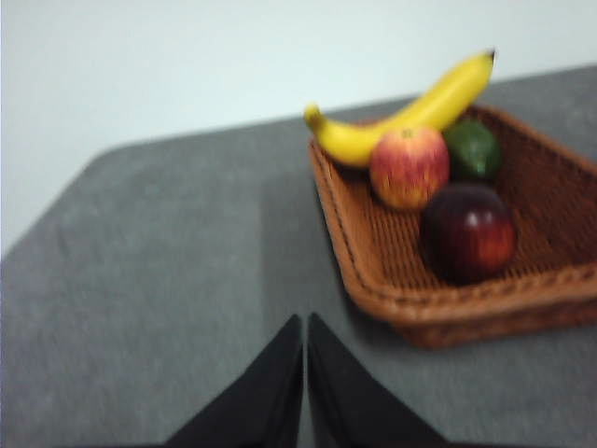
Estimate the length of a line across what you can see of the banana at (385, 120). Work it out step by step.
True size: about 16.7 cm
Endpoints: (318, 141), (479, 93)
Apparent size = sqrt((479 - 318)^2 + (141 - 93)^2) = 168 px
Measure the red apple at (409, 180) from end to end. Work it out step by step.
True size: about 6.9 cm
Endpoints: (409, 129), (409, 209)
Apparent size = 209 - 129 = 80 px
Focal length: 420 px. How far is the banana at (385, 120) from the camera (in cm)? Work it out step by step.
Distance from the camera = focal length * true size / apparent size = 420 * 16.7 / 168 = 41.8 cm
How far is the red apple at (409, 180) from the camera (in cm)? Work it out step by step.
Distance from the camera = focal length * true size / apparent size = 420 * 6.9 / 80 = 36.2 cm
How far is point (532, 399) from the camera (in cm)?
22.5
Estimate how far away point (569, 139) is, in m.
0.49
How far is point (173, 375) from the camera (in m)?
0.27
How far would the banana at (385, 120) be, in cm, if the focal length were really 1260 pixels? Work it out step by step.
Distance from the camera = focal length * true size / apparent size = 1260 * 16.7 / 168 = 125.2 cm
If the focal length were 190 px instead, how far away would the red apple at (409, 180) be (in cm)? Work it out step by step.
Distance from the camera = focal length * true size / apparent size = 190 * 6.9 / 80 = 16.4 cm
